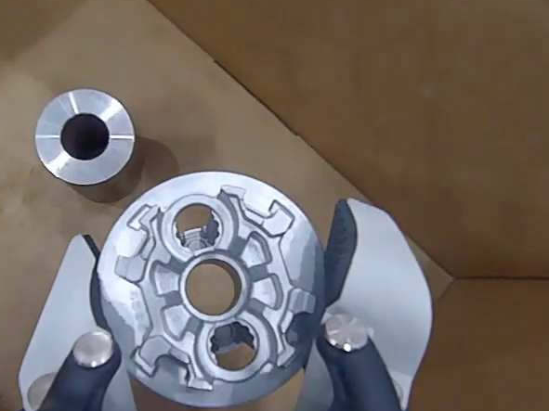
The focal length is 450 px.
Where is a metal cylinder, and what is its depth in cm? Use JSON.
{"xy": [85, 139], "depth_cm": 18.0}
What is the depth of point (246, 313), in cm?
10.1
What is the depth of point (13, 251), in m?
0.214
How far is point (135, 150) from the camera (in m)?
0.179
